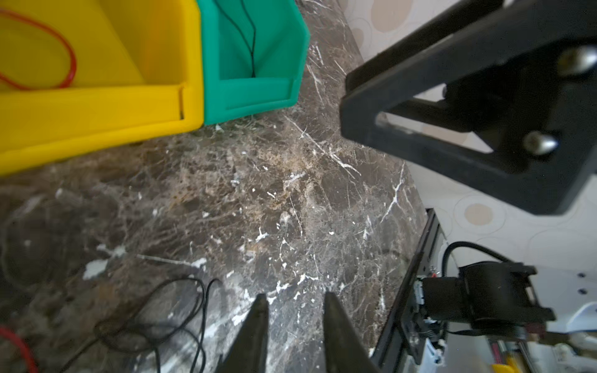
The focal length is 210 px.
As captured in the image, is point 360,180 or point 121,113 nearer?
point 121,113

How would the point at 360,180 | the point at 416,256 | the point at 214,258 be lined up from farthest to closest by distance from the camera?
1. the point at 416,256
2. the point at 360,180
3. the point at 214,258

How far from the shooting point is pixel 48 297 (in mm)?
104

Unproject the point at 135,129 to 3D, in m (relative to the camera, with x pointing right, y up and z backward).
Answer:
(-0.093, 0.031, -0.120)

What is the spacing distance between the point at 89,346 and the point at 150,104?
0.412 ft

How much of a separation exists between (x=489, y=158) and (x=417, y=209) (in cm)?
49.6

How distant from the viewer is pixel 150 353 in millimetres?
123

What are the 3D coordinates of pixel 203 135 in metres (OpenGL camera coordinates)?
(-0.082, 0.041, -0.184)

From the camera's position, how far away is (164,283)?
0.449 feet

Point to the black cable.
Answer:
[154,316]

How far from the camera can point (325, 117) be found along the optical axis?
339mm

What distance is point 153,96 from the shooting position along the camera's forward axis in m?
0.123

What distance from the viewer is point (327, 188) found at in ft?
0.943

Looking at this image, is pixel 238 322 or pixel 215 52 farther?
pixel 238 322

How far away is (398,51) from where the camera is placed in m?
0.112

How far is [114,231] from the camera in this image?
0.419ft

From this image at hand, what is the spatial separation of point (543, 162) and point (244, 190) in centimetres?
18.3

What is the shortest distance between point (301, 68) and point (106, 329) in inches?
9.49
